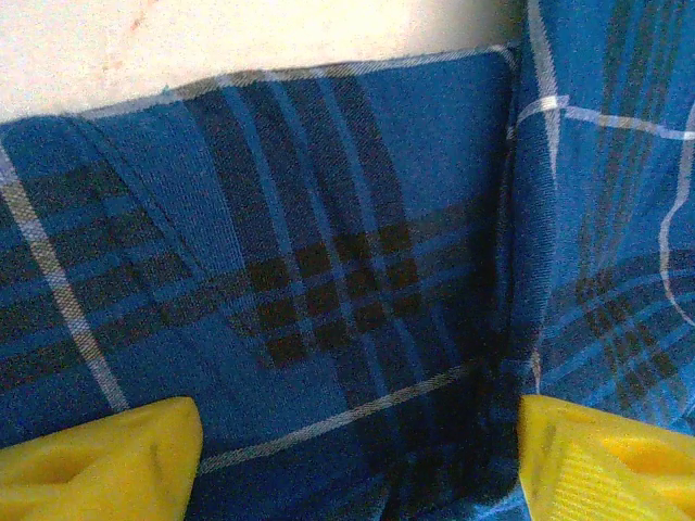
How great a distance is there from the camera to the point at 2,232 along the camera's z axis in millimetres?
72

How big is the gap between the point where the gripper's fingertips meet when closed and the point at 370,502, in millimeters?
23

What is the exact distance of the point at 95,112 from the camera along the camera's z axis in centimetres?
8.1

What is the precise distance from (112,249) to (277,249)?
0.03 m

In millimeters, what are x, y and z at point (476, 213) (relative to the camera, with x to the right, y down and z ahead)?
(31, -11, 104)

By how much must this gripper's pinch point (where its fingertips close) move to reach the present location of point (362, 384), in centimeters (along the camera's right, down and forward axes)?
(0.2, -0.6, 0.6)

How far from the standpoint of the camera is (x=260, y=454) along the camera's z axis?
91mm

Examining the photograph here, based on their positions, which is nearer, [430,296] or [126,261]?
[126,261]

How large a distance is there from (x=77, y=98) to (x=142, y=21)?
0.02m

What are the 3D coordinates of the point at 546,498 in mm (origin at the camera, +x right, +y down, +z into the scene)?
(37, 45, 79)

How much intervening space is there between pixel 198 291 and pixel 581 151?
0.10m

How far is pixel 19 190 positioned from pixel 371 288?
6.9 centimetres

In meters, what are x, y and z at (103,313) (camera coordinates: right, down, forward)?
(-0.046, 0.010, 0.080)

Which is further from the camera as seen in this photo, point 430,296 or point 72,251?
point 430,296

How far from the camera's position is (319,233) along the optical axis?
91 millimetres

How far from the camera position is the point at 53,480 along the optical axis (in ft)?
0.22

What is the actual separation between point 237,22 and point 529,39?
0.06 metres

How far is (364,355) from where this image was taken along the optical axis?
3.91 inches

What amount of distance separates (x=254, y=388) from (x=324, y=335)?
1.8 cm

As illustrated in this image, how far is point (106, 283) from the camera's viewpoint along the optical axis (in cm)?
8.0

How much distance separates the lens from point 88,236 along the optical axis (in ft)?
0.25

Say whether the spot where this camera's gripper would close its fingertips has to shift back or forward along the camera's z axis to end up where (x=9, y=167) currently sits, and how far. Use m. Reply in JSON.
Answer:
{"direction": "back", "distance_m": 0.023}

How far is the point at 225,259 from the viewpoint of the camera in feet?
0.27

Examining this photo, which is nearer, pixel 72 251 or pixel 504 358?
pixel 72 251

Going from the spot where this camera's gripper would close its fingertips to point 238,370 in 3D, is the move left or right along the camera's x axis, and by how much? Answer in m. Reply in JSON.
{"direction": "left", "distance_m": 0.024}
